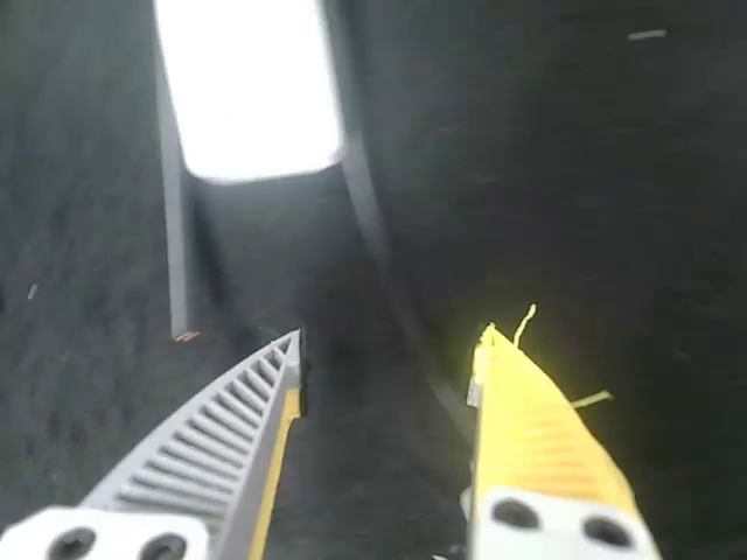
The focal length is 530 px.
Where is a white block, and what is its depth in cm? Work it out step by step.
Pixel: (251, 88)
Edges: (170, 95), (332, 73)
Size in the image = sqrt((332 - 170)^2 + (95 - 73)^2) = 163 px
True size ≈ 3.8 cm
Distance = focal length * true size / size in the image = 530 * 3.8 / 163 = 12.4 cm
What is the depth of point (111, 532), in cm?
6.9
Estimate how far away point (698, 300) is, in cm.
14.4
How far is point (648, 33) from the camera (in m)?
0.138
